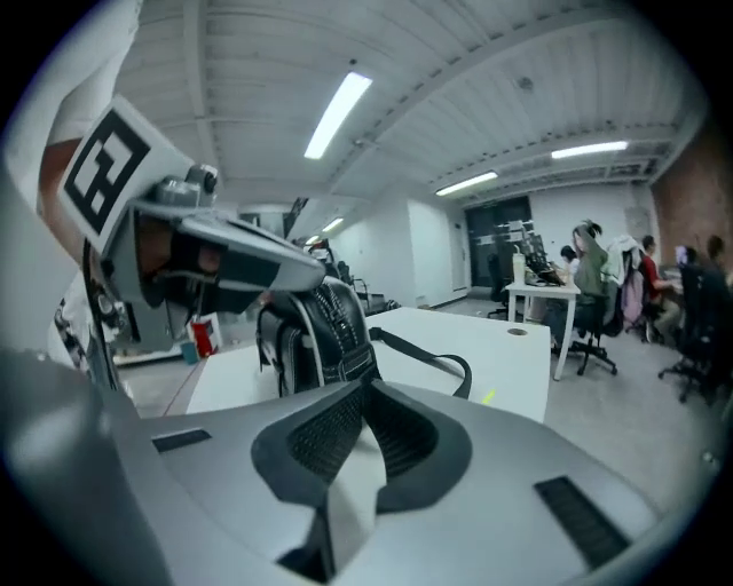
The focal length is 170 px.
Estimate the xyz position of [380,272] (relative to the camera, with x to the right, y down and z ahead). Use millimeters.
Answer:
(378, -655, 3965)

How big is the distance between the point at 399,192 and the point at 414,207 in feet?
1.437

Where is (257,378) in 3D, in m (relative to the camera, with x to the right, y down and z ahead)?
(-0.255, 0.184, 0.351)

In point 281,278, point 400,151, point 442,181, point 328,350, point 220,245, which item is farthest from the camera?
point 442,181

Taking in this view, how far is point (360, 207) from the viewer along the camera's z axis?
407.9 cm

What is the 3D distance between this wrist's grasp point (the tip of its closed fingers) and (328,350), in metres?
0.048

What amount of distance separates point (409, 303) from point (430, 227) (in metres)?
1.715

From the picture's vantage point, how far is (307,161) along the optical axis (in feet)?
7.167

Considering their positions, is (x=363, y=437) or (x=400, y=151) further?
(x=400, y=151)

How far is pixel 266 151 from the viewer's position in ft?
5.654

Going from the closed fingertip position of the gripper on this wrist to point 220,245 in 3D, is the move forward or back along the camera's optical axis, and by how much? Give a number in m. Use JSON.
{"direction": "back", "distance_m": 0.032}

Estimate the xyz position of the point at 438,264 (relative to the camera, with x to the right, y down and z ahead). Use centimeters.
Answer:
(162.8, -80.0, 359.9)

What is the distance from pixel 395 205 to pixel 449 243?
1592mm

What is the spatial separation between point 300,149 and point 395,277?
2871mm

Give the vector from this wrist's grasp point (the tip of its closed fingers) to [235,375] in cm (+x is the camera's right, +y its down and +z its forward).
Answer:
(-32.6, 14.0, 25.5)

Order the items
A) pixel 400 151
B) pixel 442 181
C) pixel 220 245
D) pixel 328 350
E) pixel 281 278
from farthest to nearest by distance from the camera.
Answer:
pixel 442 181
pixel 400 151
pixel 328 350
pixel 281 278
pixel 220 245

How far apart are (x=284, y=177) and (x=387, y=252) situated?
8.241 ft

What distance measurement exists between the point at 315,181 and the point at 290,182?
0.478 meters

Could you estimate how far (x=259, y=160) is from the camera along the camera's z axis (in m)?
1.868

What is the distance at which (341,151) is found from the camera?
2.060 meters

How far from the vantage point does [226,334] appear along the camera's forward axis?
8.433 feet

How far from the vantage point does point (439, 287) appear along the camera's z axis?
367.3 centimetres

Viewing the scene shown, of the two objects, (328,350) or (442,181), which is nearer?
(328,350)

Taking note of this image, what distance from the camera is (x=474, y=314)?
117.21 inches

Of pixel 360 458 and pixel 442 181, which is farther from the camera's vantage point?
pixel 442 181

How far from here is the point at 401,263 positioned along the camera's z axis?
3471 millimetres

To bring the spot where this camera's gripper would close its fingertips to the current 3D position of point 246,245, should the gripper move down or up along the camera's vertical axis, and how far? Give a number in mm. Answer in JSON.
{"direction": "up", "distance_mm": 84}
